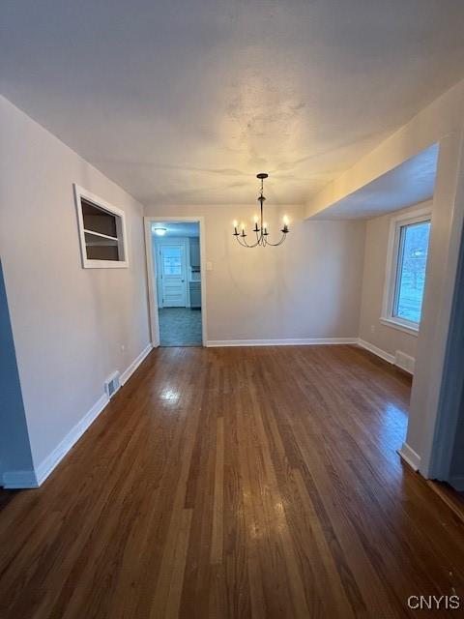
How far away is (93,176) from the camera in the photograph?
7.88ft

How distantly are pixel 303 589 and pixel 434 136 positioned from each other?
2.43 meters

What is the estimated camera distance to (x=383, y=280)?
12.1 feet

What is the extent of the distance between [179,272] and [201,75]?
22.3 feet

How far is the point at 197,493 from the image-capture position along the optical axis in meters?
1.52

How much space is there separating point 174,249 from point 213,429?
6.54 m

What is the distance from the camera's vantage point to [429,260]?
1564mm

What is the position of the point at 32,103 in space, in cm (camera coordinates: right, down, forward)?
(-116, -119, 145)

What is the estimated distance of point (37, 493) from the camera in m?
1.54

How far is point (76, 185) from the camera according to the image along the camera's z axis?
6.87 ft

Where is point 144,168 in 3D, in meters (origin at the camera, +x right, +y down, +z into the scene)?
(-0.86, -1.38, 2.46)

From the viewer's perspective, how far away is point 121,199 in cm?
308

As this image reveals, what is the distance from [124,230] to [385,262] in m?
3.62

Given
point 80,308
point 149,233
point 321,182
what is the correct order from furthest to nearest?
point 149,233 > point 321,182 > point 80,308

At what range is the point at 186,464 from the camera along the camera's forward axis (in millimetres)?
1755

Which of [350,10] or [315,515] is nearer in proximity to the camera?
[350,10]

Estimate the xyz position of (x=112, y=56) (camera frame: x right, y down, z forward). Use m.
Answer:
(-0.55, -1.16, 1.15)

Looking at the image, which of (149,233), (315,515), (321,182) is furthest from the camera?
(149,233)

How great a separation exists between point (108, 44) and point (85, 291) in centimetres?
168

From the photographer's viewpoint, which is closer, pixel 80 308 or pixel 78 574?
pixel 78 574

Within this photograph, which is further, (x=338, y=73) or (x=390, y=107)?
(x=390, y=107)

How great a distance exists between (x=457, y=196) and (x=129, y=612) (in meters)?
2.45

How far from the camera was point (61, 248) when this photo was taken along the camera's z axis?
6.15 feet
